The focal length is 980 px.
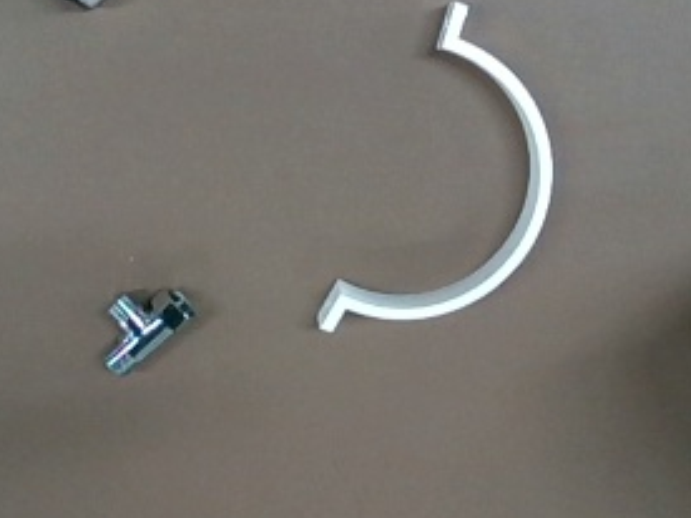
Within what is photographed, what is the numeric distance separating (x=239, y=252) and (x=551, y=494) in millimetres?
241

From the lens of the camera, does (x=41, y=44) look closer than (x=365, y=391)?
Yes

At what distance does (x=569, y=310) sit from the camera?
579mm

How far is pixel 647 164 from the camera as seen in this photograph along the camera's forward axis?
56.3 cm

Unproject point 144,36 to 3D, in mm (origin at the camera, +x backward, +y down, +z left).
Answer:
(-530, -123, 111)

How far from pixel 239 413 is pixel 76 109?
201 millimetres

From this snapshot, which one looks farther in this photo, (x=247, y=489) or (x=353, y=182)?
(x=247, y=489)

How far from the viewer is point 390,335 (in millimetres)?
575

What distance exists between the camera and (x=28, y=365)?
0.565 meters

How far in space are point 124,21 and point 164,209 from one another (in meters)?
0.107

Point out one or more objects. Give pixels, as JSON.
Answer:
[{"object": "white plastic half-ring", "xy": [541, 179]}]

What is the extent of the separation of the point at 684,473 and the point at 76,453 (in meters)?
0.369

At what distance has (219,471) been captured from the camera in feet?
1.924

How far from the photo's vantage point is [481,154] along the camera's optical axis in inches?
21.88

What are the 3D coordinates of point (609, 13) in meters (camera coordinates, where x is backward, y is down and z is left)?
(-0.544, -0.134, -0.143)

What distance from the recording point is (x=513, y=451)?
0.595 m

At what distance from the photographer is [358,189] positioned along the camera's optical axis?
1.822 ft
